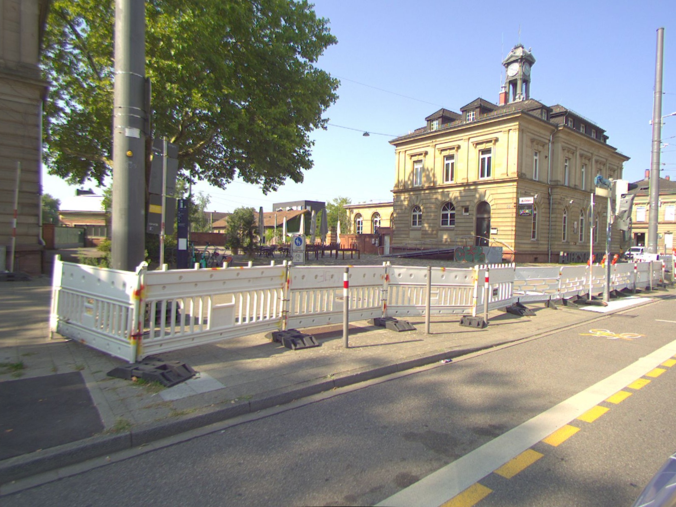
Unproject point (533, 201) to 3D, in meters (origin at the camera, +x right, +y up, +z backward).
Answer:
(14.35, 3.66, -30.37)

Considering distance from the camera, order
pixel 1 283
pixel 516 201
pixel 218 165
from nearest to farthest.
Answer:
pixel 1 283 → pixel 516 201 → pixel 218 165

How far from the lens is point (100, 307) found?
504 cm

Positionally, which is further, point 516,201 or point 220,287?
point 516,201

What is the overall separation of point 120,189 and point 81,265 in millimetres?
1395

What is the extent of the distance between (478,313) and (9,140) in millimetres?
13037

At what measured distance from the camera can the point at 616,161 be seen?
4018 centimetres

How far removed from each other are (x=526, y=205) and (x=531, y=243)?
310 cm

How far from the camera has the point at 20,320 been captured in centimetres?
663

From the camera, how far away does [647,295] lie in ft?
43.4

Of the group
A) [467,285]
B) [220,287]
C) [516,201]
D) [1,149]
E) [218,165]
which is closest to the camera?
[220,287]

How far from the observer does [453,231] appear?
110 ft

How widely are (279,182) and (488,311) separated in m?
26.4

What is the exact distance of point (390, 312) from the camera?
7707 mm

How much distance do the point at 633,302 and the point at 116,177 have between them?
12731mm

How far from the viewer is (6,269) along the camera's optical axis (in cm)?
1142

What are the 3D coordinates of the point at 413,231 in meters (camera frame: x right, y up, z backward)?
(6.71, 1.86, -36.92)

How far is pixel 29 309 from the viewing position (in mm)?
7420

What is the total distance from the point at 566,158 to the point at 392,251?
16.1 meters

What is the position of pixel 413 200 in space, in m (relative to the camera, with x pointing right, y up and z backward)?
(6.70, 4.53, -36.66)

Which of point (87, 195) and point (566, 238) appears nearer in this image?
point (566, 238)

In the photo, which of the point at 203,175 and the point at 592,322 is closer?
the point at 592,322

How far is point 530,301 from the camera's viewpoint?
36.7ft
